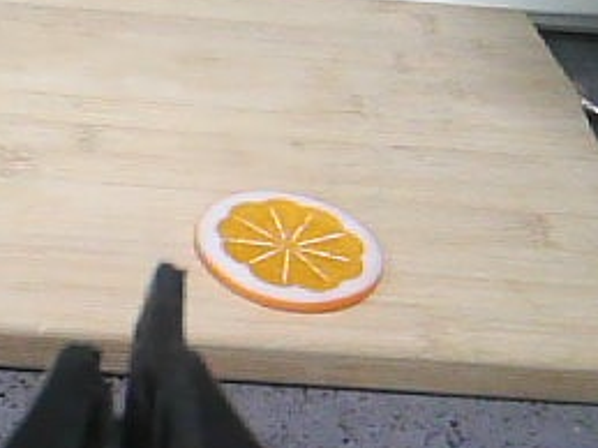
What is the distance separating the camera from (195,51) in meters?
0.460

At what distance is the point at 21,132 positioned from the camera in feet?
1.280

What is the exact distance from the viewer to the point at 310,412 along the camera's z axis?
0.329 m

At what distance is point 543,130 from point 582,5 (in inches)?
6.55

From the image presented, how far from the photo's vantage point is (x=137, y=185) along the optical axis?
375 mm

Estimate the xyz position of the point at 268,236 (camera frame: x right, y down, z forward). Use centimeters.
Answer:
(-0.9, 0.4, 35.8)

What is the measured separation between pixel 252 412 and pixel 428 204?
0.359 ft

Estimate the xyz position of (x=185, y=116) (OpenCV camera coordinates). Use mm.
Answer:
(-42, -40, 417)

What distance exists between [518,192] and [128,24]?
17.4 cm

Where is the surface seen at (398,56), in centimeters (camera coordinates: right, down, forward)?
(4.1, -7.1, 48.5)

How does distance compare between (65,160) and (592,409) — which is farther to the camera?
(65,160)

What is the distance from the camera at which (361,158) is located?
0.414 metres

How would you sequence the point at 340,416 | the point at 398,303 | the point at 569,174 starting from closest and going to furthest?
the point at 340,416
the point at 398,303
the point at 569,174

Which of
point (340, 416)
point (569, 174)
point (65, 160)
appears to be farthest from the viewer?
point (569, 174)

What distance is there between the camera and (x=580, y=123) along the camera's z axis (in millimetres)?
461

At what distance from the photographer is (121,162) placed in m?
0.385

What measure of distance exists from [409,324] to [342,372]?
0.084 feet

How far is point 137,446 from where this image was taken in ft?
0.380

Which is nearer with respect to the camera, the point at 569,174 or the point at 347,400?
the point at 347,400

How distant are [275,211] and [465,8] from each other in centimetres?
20.6

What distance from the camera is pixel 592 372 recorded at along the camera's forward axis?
34.5cm

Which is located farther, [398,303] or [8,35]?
[8,35]

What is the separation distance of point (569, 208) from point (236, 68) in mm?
137
